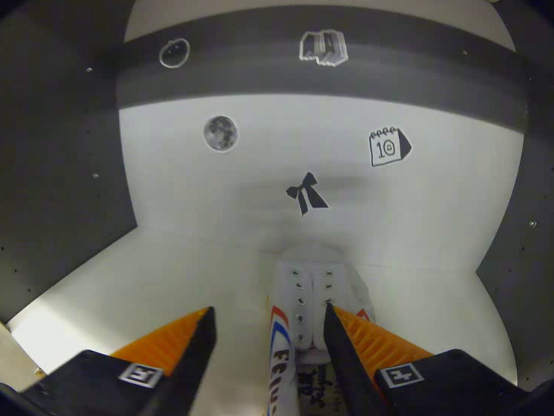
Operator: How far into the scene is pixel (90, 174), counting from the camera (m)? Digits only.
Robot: 0.235
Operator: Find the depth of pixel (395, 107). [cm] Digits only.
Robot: 18.7
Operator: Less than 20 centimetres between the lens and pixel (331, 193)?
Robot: no
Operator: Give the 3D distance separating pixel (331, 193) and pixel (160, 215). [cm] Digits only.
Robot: 23.4
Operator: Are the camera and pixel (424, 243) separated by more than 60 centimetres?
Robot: no
